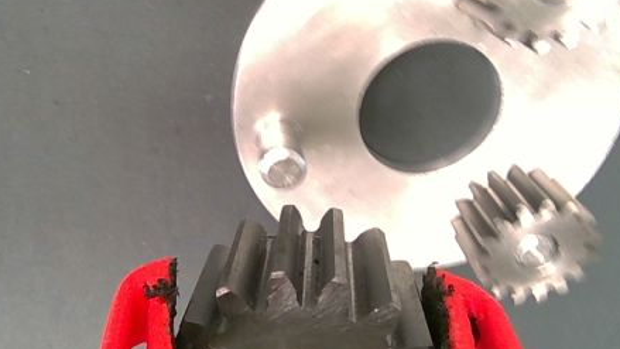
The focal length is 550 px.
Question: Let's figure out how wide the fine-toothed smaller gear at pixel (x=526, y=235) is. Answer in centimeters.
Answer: The fine-toothed smaller gear at pixel (x=526, y=235): about 4.5 cm.

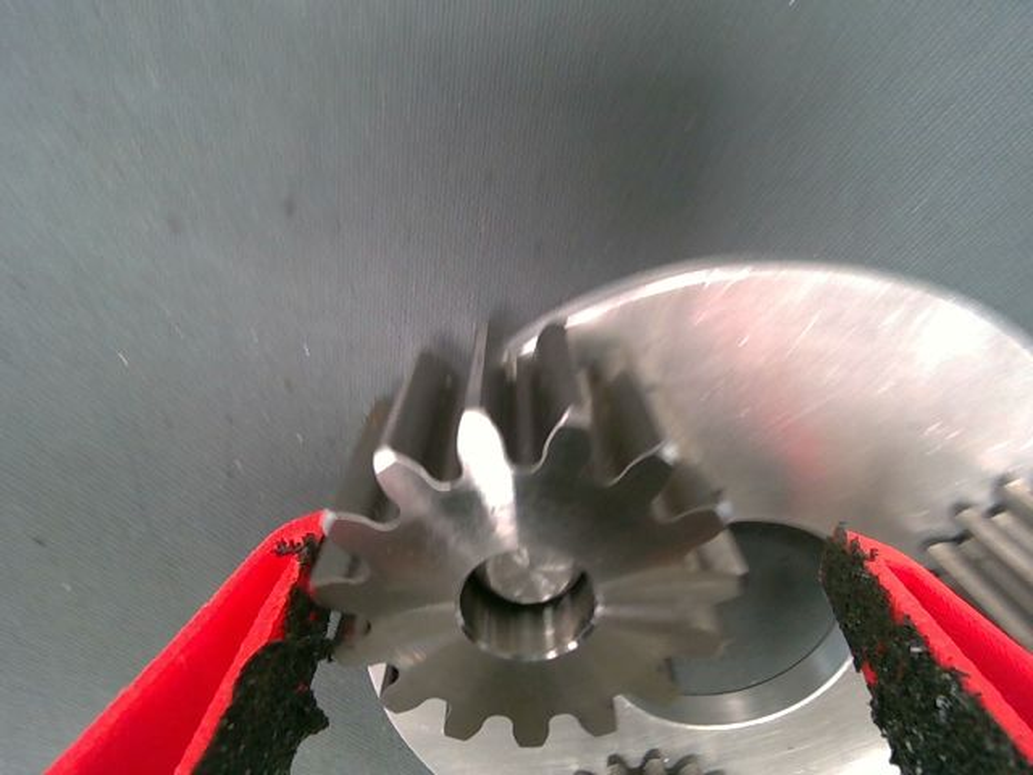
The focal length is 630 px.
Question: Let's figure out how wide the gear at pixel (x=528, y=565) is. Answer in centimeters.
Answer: The gear at pixel (x=528, y=565): about 5.4 cm.

